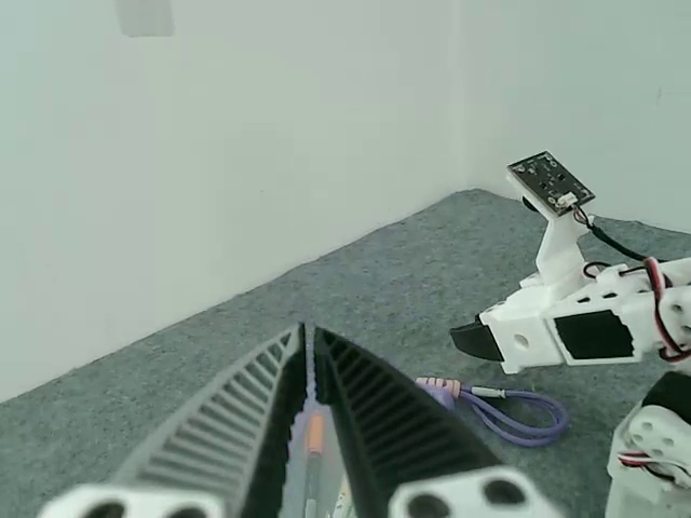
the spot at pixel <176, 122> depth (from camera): 56.9 centimetres
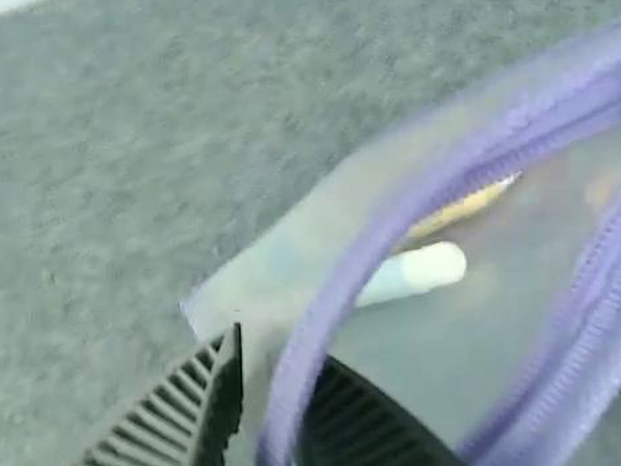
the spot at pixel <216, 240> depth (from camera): 31.9 centimetres
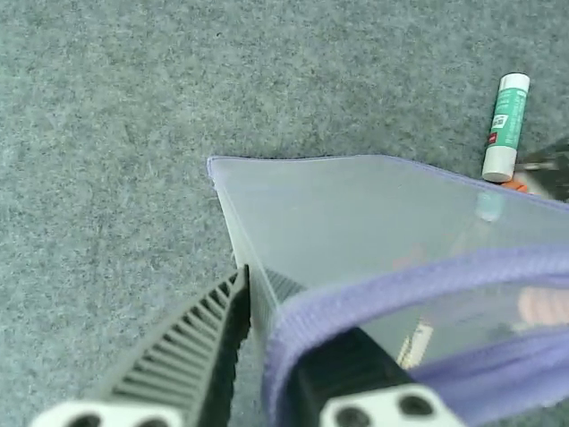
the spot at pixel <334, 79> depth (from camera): 31.0 centimetres
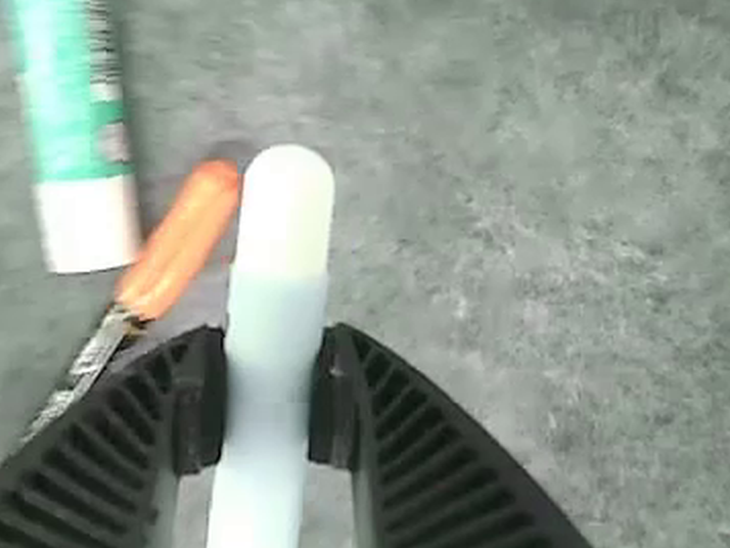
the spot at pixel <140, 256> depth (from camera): 22.4 centimetres
